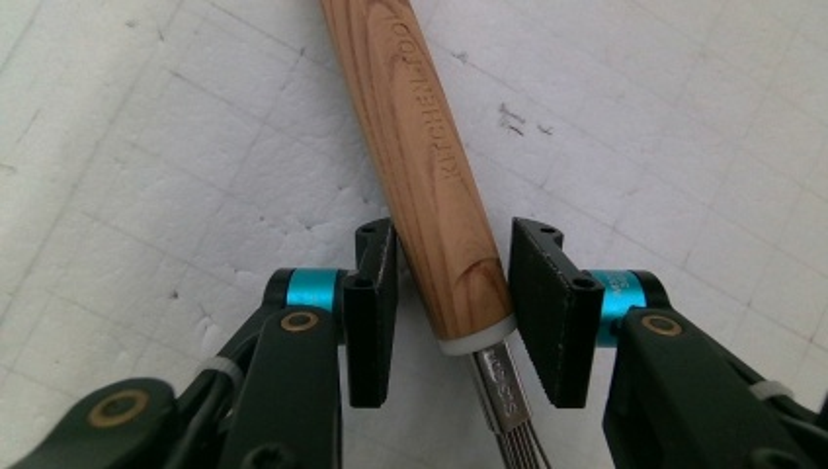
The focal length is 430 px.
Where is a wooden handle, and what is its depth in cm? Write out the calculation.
Location: (420, 167)
Edges: (381, 180), (464, 152)
Size in the image = √((464 − 381)² + (180 − 152)²) = 88 px
Physical size ≈ 1.7 cm
Distance = focal length × physical size / size in the image = 430 × 1.7 / 88 = 8.3 cm
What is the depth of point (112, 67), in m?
0.096
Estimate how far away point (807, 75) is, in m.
0.120
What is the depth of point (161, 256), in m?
0.098
